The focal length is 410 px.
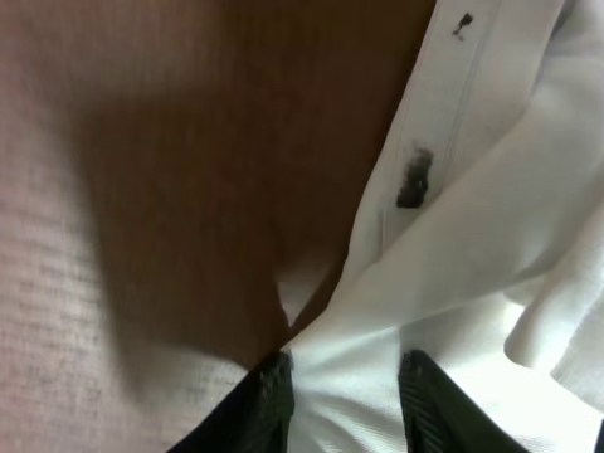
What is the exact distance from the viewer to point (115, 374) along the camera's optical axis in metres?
0.092

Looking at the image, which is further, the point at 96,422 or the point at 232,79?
the point at 96,422

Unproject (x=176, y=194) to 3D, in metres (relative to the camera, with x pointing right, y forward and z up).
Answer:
(-0.023, 0.080, 0.006)

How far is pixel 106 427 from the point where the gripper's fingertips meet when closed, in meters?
0.054

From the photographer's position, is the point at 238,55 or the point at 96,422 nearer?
the point at 238,55

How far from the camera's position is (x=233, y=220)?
0.084 meters

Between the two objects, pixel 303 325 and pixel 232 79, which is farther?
pixel 303 325

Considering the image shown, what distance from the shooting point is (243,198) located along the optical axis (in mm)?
82

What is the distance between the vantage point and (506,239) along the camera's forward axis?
0.088 meters

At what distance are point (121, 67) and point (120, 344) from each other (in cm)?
5.5

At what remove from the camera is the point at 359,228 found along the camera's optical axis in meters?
0.087

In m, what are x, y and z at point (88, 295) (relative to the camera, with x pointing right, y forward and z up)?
(-0.042, 0.085, -0.014)

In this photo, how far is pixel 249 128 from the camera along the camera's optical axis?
7.8 cm

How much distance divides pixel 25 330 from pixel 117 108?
0.048 m

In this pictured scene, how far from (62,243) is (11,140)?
1.9cm

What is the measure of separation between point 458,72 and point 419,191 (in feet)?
0.082

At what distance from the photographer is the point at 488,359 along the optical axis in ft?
0.320

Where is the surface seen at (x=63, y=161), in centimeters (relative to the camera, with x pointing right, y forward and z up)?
(-4.1, 7.6, 1.1)

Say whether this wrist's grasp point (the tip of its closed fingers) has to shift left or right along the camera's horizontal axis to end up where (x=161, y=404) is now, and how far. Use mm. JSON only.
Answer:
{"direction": "left", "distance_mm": 41}

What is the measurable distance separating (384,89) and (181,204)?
0.045 metres

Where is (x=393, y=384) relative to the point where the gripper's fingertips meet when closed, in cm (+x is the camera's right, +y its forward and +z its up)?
(1.3, 0.2, -0.4)

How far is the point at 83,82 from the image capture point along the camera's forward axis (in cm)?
7.2

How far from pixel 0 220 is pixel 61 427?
0.048 metres

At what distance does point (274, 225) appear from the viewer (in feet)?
0.279
